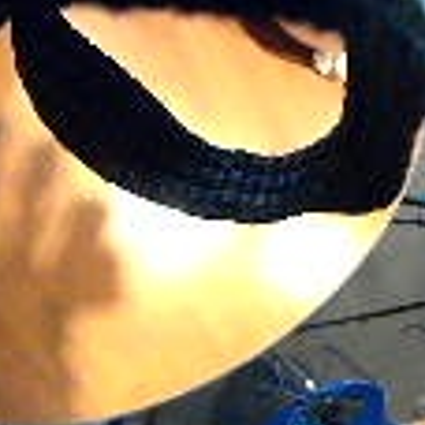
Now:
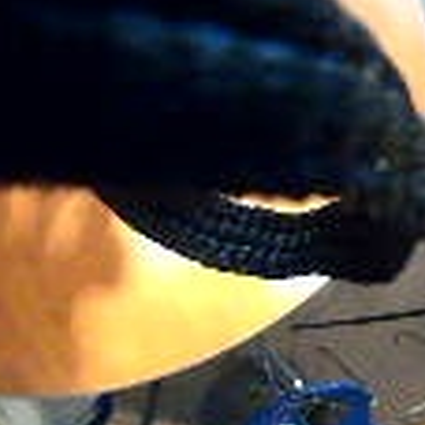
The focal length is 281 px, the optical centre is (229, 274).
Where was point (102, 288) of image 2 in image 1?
[113, 305]
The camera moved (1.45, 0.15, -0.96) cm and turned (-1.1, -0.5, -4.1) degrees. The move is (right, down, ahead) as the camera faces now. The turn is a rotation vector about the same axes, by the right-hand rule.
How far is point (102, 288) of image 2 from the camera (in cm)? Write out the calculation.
In image 1: (113, 305)
Lens distortion: too large to triangulate
Estimated depth ≈ 20.7 cm
